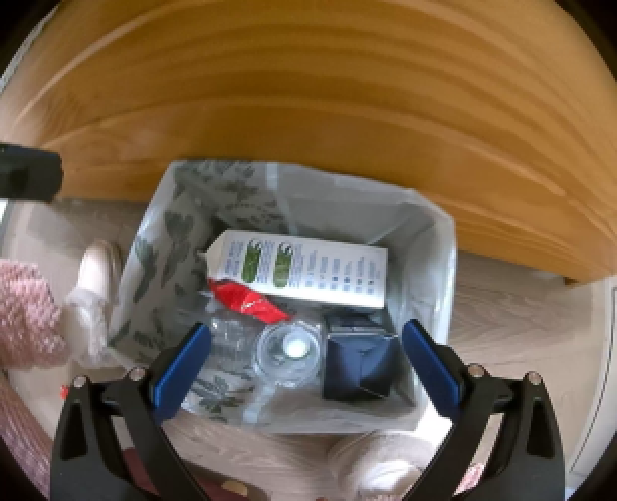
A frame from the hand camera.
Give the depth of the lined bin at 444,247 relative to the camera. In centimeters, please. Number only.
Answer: 16.2
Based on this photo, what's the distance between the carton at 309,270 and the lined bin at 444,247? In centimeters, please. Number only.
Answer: 15.0
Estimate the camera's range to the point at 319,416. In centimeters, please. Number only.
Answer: 14.5
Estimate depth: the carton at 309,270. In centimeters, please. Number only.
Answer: 26.9
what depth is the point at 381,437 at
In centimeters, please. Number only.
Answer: 22.8
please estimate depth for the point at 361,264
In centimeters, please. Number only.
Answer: 26.8
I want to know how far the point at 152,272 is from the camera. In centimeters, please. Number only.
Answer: 19.6
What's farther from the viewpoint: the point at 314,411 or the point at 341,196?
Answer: point at 341,196
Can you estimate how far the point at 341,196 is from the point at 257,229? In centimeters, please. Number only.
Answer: 13.7
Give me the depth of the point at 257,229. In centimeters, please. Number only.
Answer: 29.9
